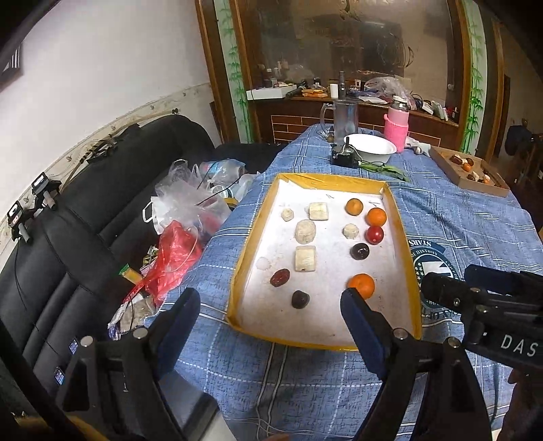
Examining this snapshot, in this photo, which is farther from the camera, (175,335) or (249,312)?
(249,312)

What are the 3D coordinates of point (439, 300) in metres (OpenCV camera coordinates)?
(0.106, 0.042, 0.093)

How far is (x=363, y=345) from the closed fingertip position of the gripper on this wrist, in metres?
0.07

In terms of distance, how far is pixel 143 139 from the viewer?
0.80 m

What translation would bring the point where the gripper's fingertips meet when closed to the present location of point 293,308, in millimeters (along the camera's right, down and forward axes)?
(30, 60, 121)

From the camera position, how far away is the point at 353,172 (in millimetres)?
421

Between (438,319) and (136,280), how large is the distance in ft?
3.02

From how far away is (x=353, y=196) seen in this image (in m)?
0.40

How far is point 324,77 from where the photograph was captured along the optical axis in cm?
95.8

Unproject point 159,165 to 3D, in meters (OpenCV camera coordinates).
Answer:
(-0.526, -0.324, 0.861)

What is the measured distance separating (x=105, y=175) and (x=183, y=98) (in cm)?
81.9

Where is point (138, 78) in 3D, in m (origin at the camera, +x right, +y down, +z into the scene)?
(-0.747, -0.883, 0.755)

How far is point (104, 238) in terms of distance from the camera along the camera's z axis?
2.085ft

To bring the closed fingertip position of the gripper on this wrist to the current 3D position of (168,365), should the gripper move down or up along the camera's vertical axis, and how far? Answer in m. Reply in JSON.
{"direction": "down", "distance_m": 0.017}

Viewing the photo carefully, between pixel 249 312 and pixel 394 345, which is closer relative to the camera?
pixel 394 345

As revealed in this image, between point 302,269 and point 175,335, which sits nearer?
point 175,335

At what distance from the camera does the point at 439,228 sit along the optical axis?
31.0 cm

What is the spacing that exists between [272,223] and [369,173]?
0.801 ft

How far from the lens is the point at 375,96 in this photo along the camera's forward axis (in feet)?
2.77

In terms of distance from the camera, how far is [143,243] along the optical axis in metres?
0.76

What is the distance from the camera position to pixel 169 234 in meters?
0.59

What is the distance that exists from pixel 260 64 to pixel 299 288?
131.9 cm

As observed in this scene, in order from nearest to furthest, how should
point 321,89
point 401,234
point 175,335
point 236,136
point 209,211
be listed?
point 175,335, point 401,234, point 209,211, point 321,89, point 236,136

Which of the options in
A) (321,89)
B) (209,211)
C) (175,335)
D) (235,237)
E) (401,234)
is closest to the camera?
(175,335)

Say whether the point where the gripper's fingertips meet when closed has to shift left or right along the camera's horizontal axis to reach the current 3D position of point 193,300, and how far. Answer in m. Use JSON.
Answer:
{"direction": "left", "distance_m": 0.039}

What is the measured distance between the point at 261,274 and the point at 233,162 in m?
0.80

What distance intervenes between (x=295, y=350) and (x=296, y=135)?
1.12 metres
